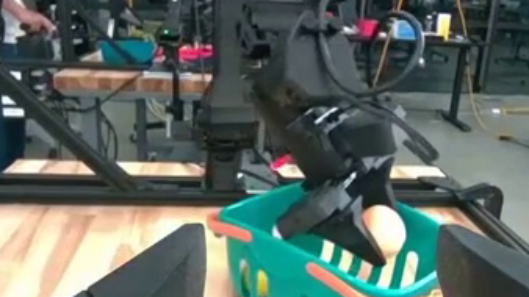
Which way does the pale orange ball travel if it's shoved outward, away from the photo's middle, right or left? Answer: right
Which way should the camera pan to bring the pale orange ball to the middle of the frame: right or left? Answer: right
